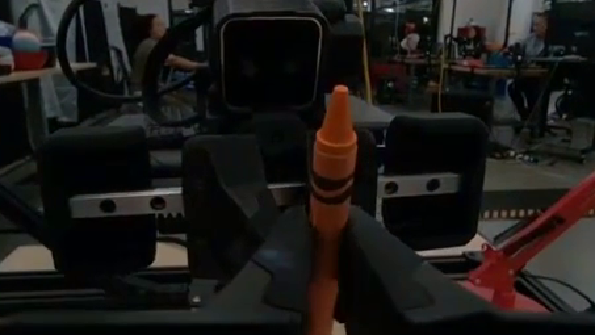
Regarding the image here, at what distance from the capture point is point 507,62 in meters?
4.44

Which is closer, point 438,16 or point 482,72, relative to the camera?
point 482,72

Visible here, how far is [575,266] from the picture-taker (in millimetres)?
2272

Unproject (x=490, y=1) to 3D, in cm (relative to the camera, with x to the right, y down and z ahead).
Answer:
(223.8, -192.4, 497.0)

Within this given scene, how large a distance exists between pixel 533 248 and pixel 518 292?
0.13 meters

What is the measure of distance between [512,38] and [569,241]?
10.341ft

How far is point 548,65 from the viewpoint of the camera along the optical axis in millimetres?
4102

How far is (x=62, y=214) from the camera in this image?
169 millimetres

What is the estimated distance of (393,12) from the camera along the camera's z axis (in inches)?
202.26

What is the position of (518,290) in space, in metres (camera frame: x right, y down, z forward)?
(0.287, 0.160, 0.573)

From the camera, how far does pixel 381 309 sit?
0.07m

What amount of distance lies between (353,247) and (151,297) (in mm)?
496

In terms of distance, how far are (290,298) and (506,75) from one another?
4.72 metres

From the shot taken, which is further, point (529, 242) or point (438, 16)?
point (438, 16)

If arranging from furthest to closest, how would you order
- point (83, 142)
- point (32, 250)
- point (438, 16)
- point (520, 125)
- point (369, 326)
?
point (438, 16) > point (520, 125) > point (32, 250) > point (83, 142) > point (369, 326)

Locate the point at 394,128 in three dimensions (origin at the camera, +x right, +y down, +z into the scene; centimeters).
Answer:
(4.5, -1.8, 20.0)

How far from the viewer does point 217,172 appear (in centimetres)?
15.7

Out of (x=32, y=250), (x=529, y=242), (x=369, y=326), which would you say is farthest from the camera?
(x=32, y=250)

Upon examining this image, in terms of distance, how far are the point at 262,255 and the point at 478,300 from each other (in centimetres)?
3.5

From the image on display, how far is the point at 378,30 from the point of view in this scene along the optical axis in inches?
204.76

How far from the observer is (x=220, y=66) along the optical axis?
7.43 inches

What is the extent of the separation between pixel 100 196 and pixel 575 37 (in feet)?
15.79

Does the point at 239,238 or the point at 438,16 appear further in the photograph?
the point at 438,16
